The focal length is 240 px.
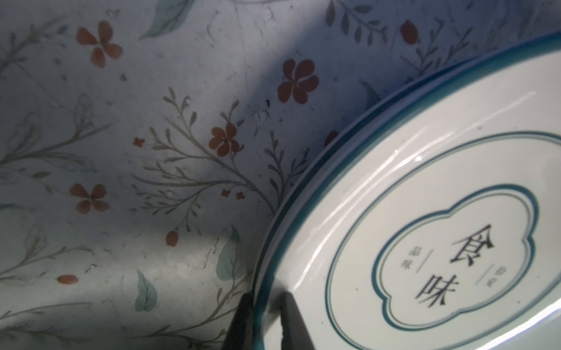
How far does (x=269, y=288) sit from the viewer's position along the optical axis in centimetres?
9.1

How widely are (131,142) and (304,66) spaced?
0.235 ft

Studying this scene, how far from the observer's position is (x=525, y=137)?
0.098 m

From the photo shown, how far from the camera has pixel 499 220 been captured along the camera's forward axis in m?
0.118

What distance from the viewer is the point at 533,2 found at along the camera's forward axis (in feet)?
0.342

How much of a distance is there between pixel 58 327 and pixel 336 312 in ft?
0.448

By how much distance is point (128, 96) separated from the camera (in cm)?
8.0

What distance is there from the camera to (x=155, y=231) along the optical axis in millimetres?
103

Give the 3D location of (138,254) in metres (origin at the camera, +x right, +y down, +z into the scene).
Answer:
(-0.065, 0.034, 0.105)

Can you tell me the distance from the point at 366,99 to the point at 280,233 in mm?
64

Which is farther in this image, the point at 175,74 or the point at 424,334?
the point at 424,334

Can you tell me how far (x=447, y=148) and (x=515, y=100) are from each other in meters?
0.025

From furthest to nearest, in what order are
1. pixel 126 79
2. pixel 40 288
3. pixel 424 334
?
pixel 424 334
pixel 40 288
pixel 126 79

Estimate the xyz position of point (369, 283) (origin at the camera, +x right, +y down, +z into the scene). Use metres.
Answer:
(0.042, 0.049, 0.117)

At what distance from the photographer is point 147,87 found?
0.265ft

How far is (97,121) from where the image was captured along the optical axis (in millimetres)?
81

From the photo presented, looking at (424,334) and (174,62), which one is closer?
(174,62)

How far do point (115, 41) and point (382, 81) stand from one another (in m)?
0.101

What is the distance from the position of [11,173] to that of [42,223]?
21mm

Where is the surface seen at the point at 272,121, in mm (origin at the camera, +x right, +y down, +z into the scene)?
(-4, -21, 96)

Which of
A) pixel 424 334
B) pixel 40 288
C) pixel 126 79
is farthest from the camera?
pixel 424 334

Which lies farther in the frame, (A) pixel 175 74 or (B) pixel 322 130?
(B) pixel 322 130

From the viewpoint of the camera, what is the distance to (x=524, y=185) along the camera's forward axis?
11.1 centimetres
